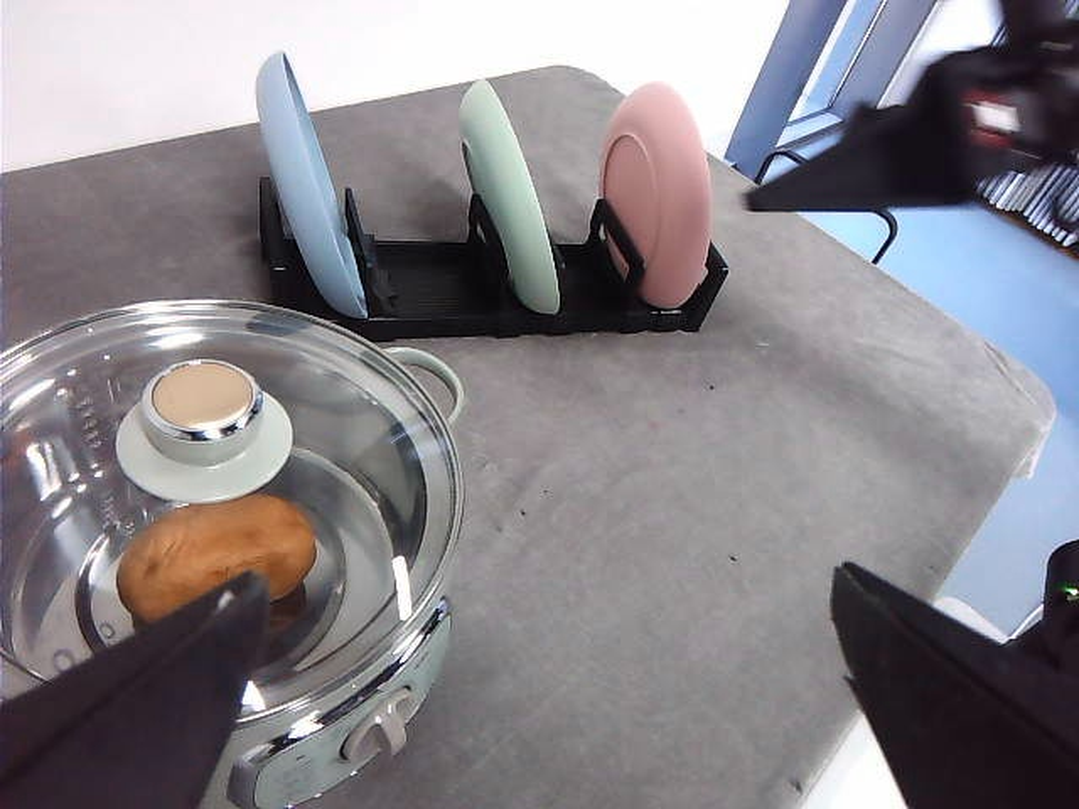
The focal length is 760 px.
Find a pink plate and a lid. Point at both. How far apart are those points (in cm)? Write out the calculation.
Pink plate: pixel (653, 176), depth ≈ 65.0 cm
Lid: pixel (368, 459), depth ≈ 47.9 cm
Difference in the image plane ≈ 30.2 cm
Depth difference = 65.0 - 47.9 = 17.1 cm
Total distance = sqrt(difference in the image plane^2 + depth difference^2) = sqrt(30.2^2 + 17.1^2) = 34.7 cm
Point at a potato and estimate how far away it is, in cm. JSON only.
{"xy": [199, 546], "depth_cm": 38.0}
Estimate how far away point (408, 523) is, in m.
0.440
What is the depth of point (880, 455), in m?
0.726
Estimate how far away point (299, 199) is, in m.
0.524
